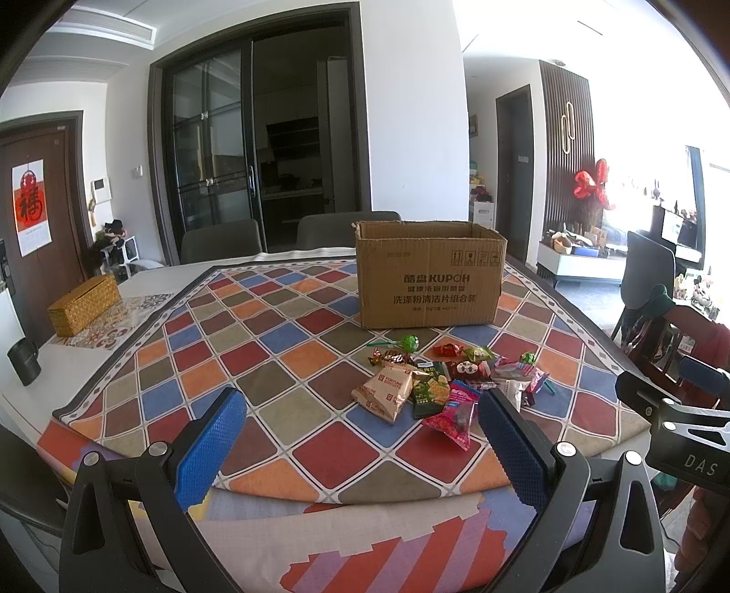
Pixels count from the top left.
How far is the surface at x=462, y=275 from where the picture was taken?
0.396 m
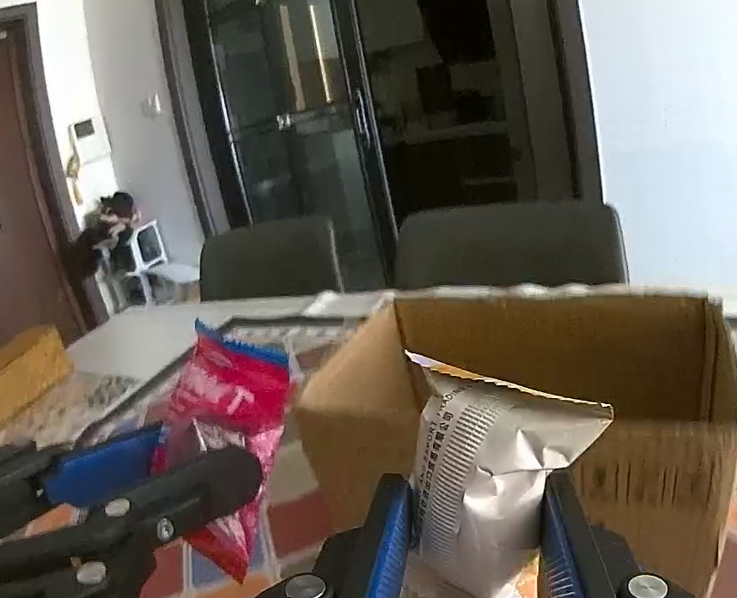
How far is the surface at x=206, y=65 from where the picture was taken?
1.901 m
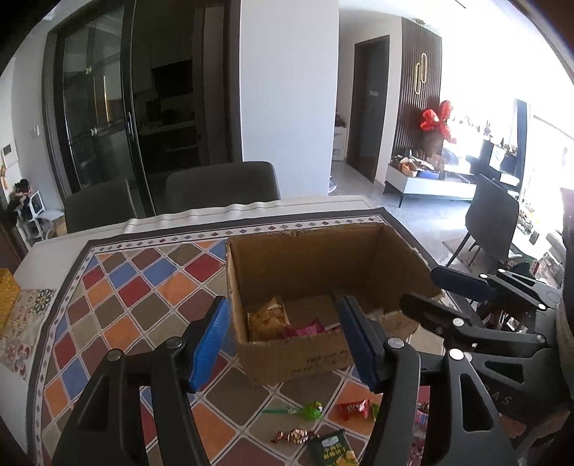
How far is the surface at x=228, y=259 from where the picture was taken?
0.239 m
